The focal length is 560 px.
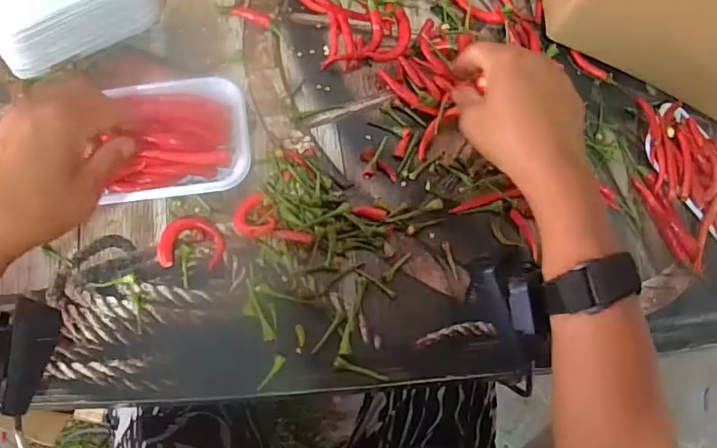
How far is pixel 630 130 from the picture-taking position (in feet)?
1.54

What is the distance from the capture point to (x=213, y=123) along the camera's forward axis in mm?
372

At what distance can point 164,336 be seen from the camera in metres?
0.34

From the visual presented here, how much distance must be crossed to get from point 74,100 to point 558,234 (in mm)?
275

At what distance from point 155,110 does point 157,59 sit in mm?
74

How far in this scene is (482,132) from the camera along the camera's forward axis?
333 mm

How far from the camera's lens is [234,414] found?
1.633ft

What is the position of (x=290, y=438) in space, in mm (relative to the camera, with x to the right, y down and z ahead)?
(-117, 392, 957)

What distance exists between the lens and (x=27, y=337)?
267 mm

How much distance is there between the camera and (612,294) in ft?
0.93

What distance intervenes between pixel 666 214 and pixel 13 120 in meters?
0.49

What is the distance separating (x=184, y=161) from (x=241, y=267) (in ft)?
0.27

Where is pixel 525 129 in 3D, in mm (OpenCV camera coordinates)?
(98, -57, 311)

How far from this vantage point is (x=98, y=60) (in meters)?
0.40

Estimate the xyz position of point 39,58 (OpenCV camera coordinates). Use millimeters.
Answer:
(-241, -142, 374)

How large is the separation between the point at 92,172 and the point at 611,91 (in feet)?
1.47

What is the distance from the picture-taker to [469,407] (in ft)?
1.71
